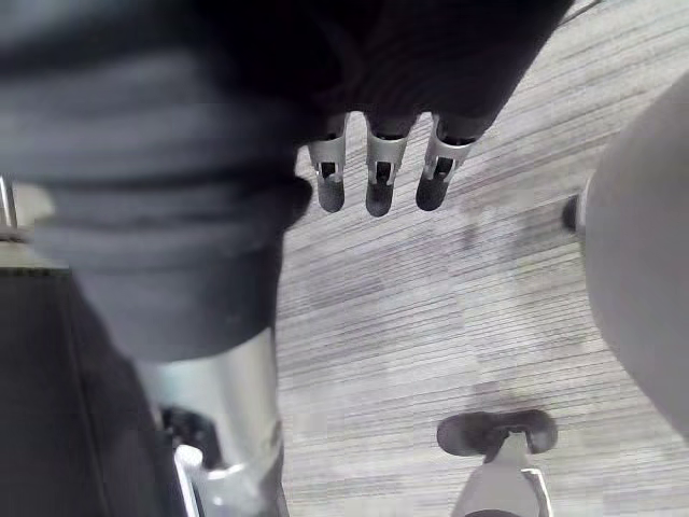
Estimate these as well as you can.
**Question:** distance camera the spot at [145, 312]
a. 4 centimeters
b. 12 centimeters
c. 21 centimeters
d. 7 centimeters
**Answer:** d.

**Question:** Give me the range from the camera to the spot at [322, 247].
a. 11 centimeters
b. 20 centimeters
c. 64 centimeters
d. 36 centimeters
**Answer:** c.

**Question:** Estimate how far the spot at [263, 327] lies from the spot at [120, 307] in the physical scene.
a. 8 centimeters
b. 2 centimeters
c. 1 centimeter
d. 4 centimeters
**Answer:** d.

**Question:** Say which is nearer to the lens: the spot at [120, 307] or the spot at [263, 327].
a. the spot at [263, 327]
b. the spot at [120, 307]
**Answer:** b.

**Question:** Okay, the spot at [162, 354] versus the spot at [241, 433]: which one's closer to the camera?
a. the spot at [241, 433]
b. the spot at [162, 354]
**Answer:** b.

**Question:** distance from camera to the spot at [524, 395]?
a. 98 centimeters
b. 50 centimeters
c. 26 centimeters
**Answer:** b.

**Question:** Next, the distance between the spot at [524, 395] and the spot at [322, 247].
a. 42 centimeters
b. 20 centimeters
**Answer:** a.

